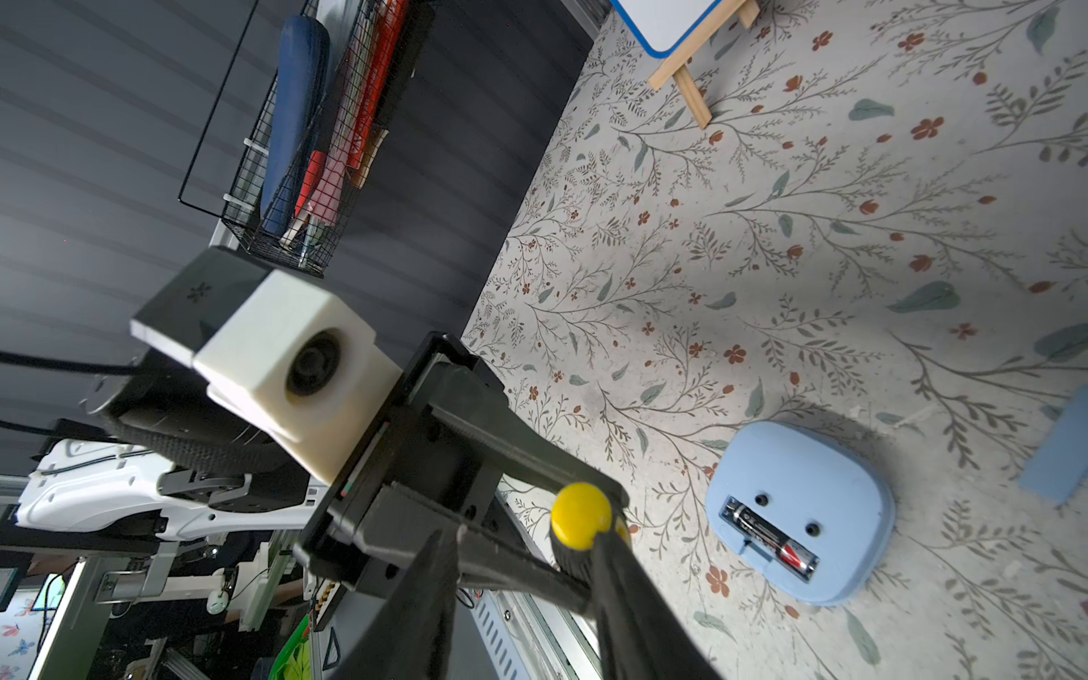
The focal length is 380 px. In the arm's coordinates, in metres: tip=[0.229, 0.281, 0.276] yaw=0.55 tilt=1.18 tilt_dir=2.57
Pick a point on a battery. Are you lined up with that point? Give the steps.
Battery: pixel (770, 539)
Where the gripper would land if it went straight down: (577, 552)
Error right in the image ≈ -0.017 m (as if seen from straight overhead; perspective puts the point's pixel right of the landing spot)
Error up in the image ≈ 0.014 m
Image right, in the arm's axes = (cos(yaw), sin(yaw)) = (cos(0.55), sin(0.55)) = (0.853, 0.523)
Image up, in the arm's axes = (-sin(yaw), cos(yaw)) = (-0.523, 0.853)
Move = error right · image right + error up · image up = -0.017 · (0.853, 0.523) + 0.014 · (-0.523, 0.853) = (-0.022, 0.003) m
Target = tip + move = (0.229, 0.281) + (-0.022, 0.003) = (0.207, 0.284) m
Distance to move = √((-0.022)² + 0.003²) = 0.022 m
Lined up (within 0.02 m)? 0.022 ≥ 0.02, so no
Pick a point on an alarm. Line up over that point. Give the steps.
Alarm: pixel (824, 471)
Where the gripper would land if it went straight down: (577, 552)
Error right in the image ≈ 0.024 m
Error up in the image ≈ 0.047 m
Image right, in the arm's axes = (cos(yaw), sin(yaw)) = (cos(0.55), sin(0.55)) = (0.853, 0.523)
Image up, in the arm's axes = (-sin(yaw), cos(yaw)) = (-0.523, 0.853)
Move = error right · image right + error up · image up = 0.024 · (0.853, 0.523) + 0.047 · (-0.523, 0.853) = (-0.004, 0.053) m
Target = tip + move = (0.229, 0.281) + (-0.004, 0.053) = (0.225, 0.334) m
Distance to move = √((-0.004)² + 0.053²) = 0.053 m
Lined up already (within 0.02 m)? 0.053 ≥ 0.02, so no
